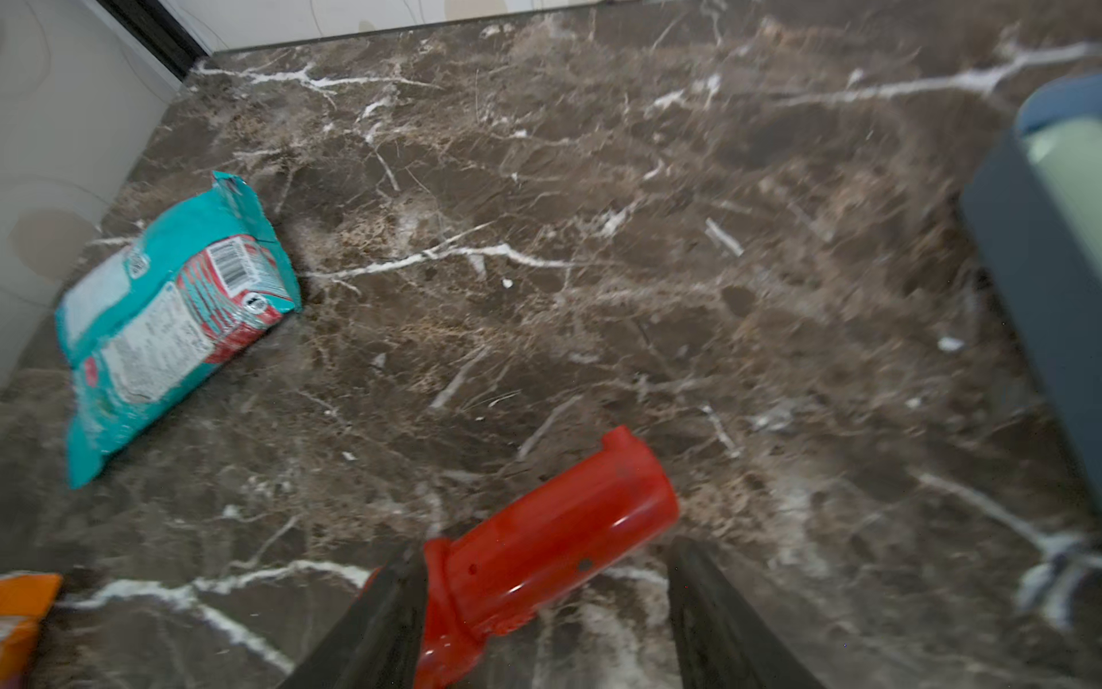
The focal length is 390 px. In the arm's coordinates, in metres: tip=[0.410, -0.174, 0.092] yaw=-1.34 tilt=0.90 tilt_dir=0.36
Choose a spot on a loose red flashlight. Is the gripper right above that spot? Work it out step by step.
Loose red flashlight: pixel (566, 525)
Spot straight below the gripper: (568, 550)
Error right in the image ≈ -0.001 m
Error up in the image ≈ 0.008 m
Image right, in the arm's axes = (cos(yaw), sin(yaw)) = (cos(-1.34), sin(-1.34)) = (0.229, -0.973)
Image up, in the arm's axes = (-sin(yaw), cos(yaw)) = (0.973, 0.229)
Move = error right * image right + error up * image up = -0.001 * (0.229, -0.973) + 0.008 * (0.973, 0.229) = (0.008, 0.003) m
Target = tip + move = (0.410, -0.174) + (0.008, 0.003) = (0.418, -0.171) m
Length of the move = sqrt(0.008^2 + 0.003^2) = 0.009 m
Lined up (within 0.02 m)? 0.009 < 0.02, so yes
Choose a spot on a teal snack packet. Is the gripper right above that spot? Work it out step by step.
Teal snack packet: pixel (173, 322)
Spot straight below the gripper: (568, 550)
Error right in the image ≈ -0.228 m
Error up in the image ≈ 0.110 m
Image right, in the arm's axes = (cos(yaw), sin(yaw)) = (cos(-1.34), sin(-1.34)) = (0.229, -0.973)
Image up, in the arm's axes = (-sin(yaw), cos(yaw)) = (0.973, 0.229)
Move = error right * image right + error up * image up = -0.228 * (0.229, -0.973) + 0.110 * (0.973, 0.229) = (0.055, 0.247) m
Target = tip + move = (0.410, -0.174) + (0.055, 0.247) = (0.465, 0.073) m
Length of the move = sqrt(0.055^2 + 0.247^2) = 0.253 m
Lined up (within 0.02 m)? 0.253 >= 0.02, so no
